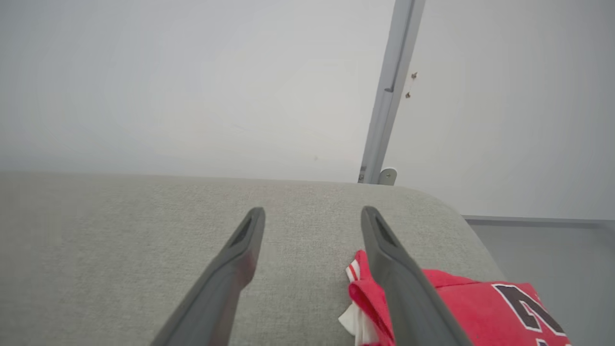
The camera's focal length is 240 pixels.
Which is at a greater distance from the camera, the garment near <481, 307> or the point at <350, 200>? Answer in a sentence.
Comparing the point at <350, 200> and the garment near <481, 307>, the more distant object is the point at <350, 200>.
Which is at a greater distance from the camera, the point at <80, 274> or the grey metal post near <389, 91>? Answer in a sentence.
Comparing the grey metal post near <389, 91> and the point at <80, 274>, the more distant object is the grey metal post near <389, 91>.
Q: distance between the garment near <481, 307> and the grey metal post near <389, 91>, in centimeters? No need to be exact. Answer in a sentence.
Between the garment near <481, 307> and the grey metal post near <389, 91>, the distance is 42 cm.
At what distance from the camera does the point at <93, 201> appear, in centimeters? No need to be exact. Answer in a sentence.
The range from the camera to the point at <93, 201> is 31 cm.
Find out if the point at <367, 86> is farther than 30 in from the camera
No
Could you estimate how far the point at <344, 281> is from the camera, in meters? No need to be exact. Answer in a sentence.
The point at <344, 281> appears at a camera distance of 0.25 m.
